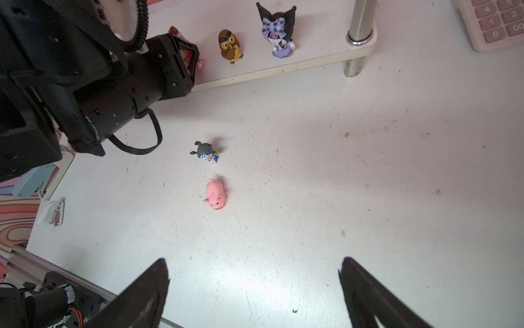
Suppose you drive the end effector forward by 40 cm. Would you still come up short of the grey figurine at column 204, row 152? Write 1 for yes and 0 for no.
0

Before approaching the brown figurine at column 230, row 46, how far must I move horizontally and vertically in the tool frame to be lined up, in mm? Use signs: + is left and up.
(+37, +112)

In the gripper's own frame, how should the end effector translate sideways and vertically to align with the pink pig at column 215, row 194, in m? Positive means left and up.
(+0.067, -0.098)

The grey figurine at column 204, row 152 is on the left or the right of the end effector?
left

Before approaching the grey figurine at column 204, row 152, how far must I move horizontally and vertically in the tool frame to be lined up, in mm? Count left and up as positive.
(+88, -41)

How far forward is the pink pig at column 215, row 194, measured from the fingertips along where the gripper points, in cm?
19.9

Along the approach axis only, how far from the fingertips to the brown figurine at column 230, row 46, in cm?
26.3

